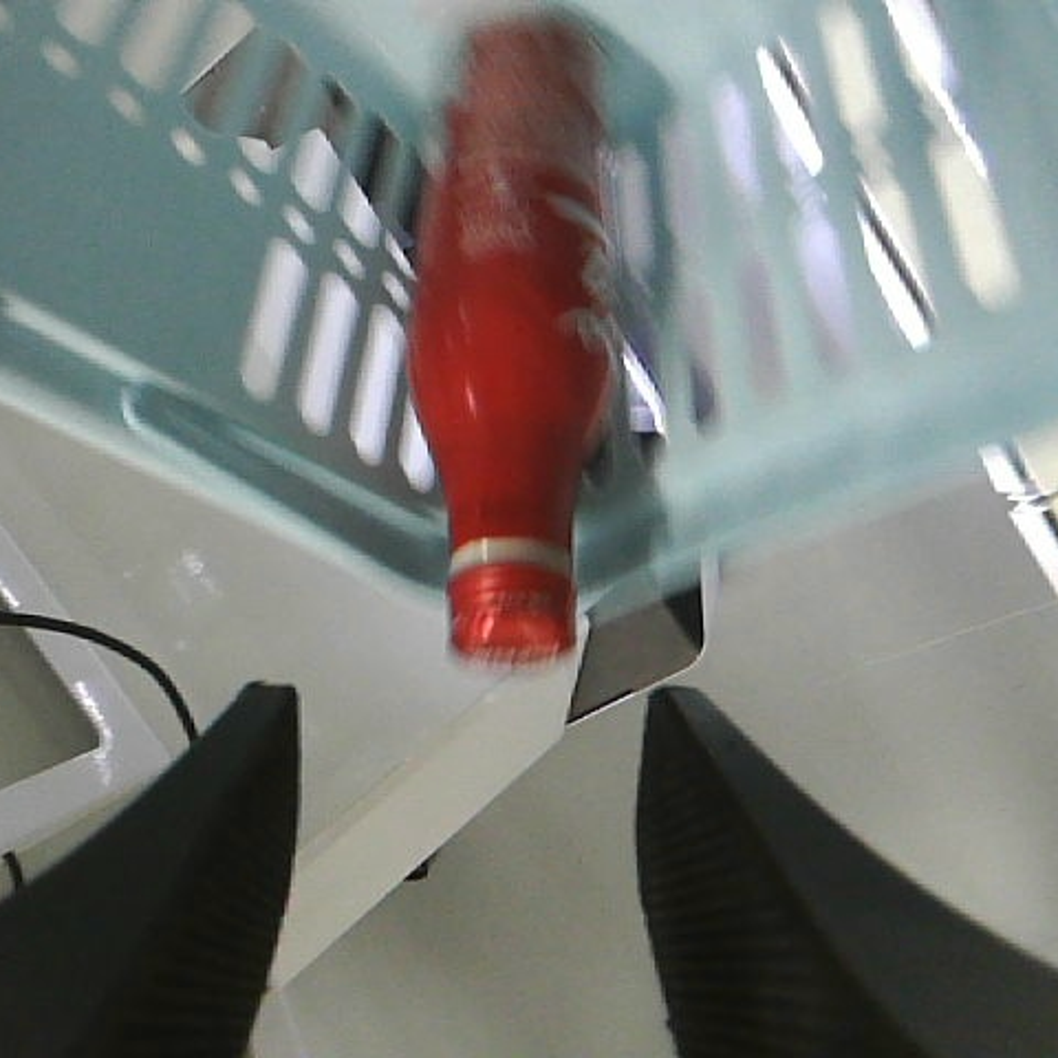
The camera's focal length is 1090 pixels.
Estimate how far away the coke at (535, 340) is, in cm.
26.4
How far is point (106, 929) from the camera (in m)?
0.07
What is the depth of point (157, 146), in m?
0.28
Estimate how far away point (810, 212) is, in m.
0.27
